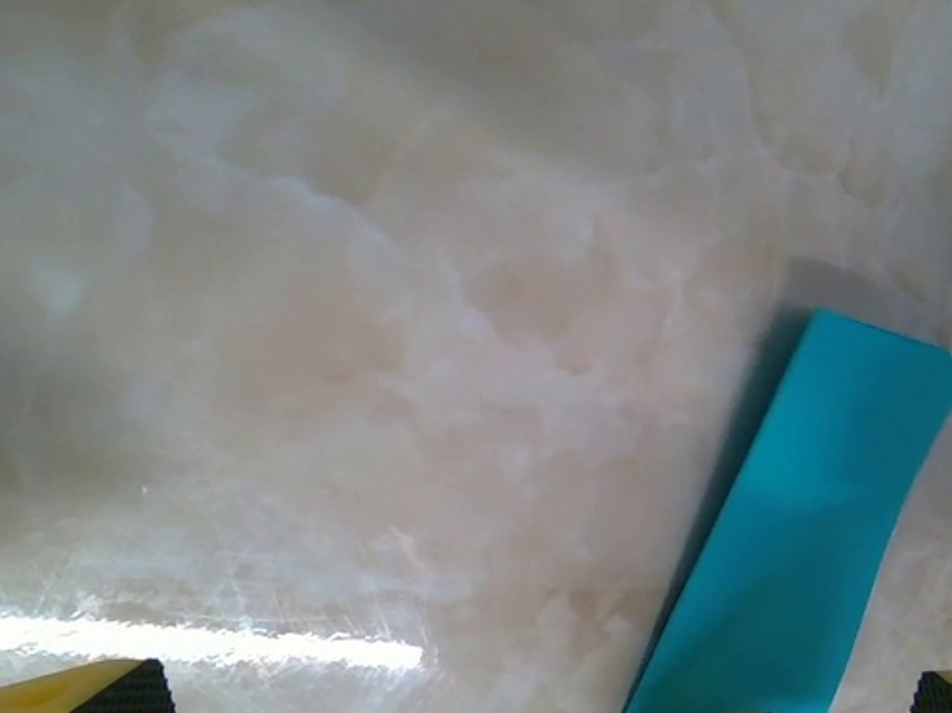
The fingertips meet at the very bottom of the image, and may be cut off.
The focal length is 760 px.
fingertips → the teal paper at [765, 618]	14.5 cm
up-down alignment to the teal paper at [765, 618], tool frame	7.5 cm down
